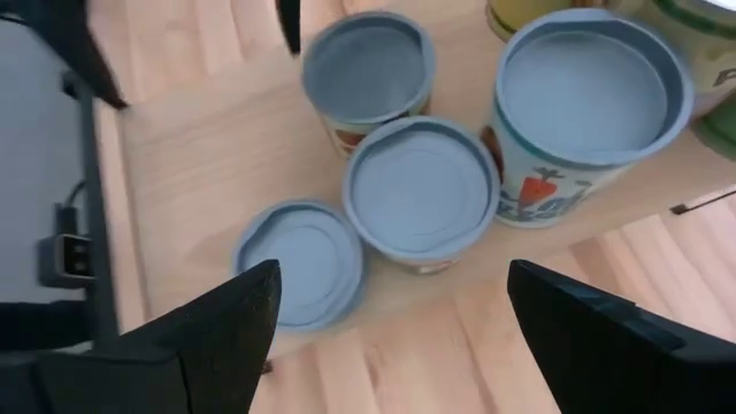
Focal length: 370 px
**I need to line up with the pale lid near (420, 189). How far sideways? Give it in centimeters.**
1.3cm to the right.

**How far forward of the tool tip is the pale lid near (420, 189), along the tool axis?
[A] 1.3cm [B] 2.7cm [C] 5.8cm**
[C] 5.8cm

